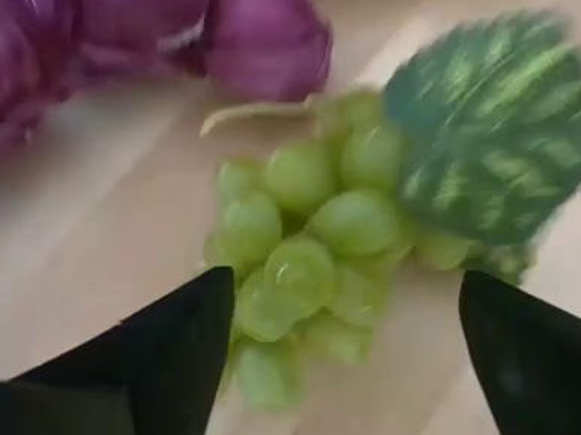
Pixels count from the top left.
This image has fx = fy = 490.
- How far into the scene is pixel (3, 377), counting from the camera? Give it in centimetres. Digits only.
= 19.5
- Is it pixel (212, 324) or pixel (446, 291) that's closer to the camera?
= pixel (212, 324)
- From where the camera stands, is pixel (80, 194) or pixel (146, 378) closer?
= pixel (146, 378)
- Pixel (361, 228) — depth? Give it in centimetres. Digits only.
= 14.3
